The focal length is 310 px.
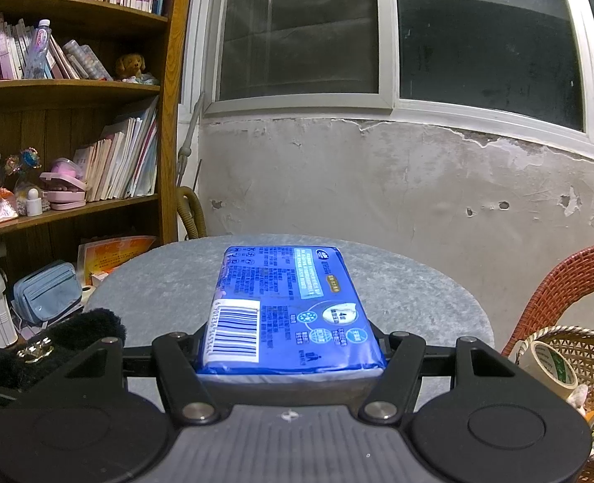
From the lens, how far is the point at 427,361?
87mm

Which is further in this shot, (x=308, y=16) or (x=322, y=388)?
(x=308, y=16)

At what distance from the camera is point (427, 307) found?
40.7cm

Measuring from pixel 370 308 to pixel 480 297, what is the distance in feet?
2.305

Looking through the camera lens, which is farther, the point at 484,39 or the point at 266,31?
the point at 266,31

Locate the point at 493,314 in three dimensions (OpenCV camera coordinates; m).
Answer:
(0.661, 0.239, 0.865)

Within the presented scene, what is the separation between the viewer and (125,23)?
0.651 metres

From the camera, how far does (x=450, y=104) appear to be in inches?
33.41

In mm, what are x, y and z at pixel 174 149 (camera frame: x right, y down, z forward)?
(-369, -282, 857)

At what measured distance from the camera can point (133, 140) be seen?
0.787 meters

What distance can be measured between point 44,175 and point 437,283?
3.245 ft

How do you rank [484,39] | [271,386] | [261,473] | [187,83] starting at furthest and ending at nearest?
[187,83] > [484,39] > [271,386] > [261,473]

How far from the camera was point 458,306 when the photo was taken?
0.405 meters

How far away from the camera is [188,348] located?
0.296 ft

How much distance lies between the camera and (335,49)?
0.973 m

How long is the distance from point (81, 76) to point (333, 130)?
32.82 inches

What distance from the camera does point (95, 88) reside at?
621 mm

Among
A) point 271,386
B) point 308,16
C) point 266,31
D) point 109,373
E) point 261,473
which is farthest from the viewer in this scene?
point 266,31

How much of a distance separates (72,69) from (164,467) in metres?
0.935

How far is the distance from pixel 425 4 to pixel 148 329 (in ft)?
4.133

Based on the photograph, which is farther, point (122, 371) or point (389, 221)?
point (389, 221)

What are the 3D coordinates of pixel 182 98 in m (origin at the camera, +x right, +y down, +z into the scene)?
(-0.496, -0.632, 1.191)

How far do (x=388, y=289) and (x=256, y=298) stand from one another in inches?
15.42
